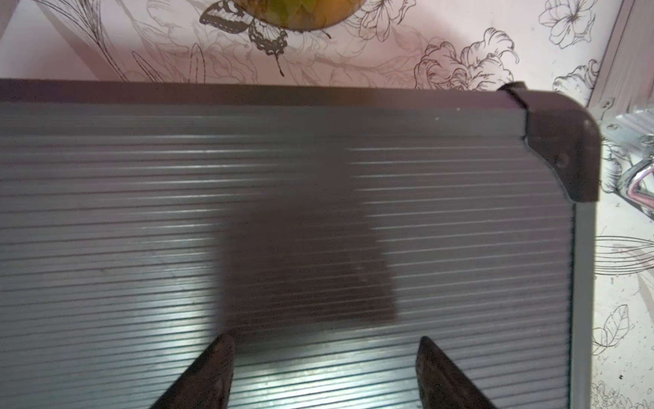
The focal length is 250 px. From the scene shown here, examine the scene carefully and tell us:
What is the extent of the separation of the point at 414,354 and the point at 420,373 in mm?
18

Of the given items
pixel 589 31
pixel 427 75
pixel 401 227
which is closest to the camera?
pixel 401 227

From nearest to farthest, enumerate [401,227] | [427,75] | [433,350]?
[433,350], [401,227], [427,75]

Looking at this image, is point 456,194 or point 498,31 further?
point 498,31

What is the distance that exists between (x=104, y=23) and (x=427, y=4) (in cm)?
23.7

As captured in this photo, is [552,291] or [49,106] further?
[552,291]

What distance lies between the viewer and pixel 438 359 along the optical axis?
0.079 metres

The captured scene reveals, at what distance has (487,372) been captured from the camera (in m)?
0.114

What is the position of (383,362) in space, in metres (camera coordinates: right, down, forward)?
(0.024, 0.064, 0.108)

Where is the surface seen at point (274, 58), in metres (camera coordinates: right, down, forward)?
(-0.039, -0.102, 0.189)

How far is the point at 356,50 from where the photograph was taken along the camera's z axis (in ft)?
0.647

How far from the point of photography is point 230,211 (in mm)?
95

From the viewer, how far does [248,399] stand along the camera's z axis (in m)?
0.102

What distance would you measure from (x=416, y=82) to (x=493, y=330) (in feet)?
0.566

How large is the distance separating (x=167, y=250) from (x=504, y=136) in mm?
143

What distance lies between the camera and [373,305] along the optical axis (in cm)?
10.5

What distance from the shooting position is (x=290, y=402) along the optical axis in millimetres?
104

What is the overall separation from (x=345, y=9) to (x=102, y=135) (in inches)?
6.87

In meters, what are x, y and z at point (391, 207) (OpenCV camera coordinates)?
(0.026, 0.001, 0.103)

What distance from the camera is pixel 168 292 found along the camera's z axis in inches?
3.76

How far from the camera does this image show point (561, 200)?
0.114 metres

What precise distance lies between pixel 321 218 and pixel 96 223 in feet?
0.268
